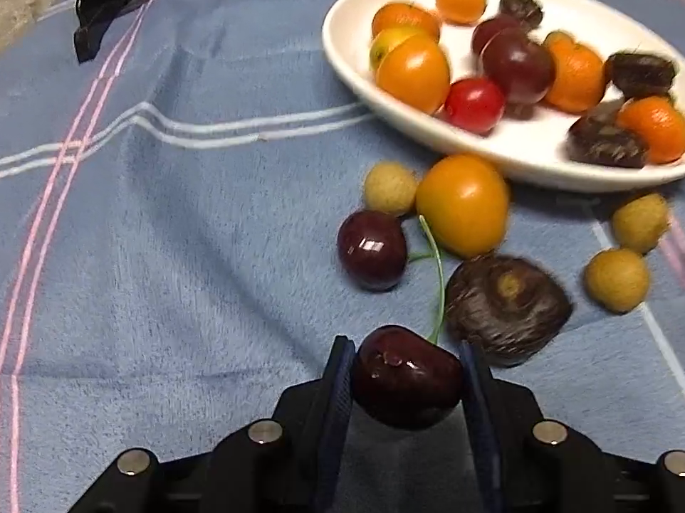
If this photo were rotated 180 degrees, which side would the blue cloth near [179, 267] be on, right or left?
Right.
To shove the orange tomato near [463, 194] toward the middle of the image, which side of it do you press on, right or left?
Right.
Turn the photo upside down with a half-turn. Is the dark cherry near [404, 380] then to the left or right of the yellow-green fruit near [617, 277]?
Right.
Which direction should the dark cherry near [404, 380] be pushed, toward the camera or away from the camera, so it ends up the same distance from the lens as the yellow-green fruit near [617, 277]?
Away from the camera.
In the camera image, which one lacks the other on its left side: the yellow-green fruit near [617, 277] or the dark cherry near [404, 380]?
The dark cherry.
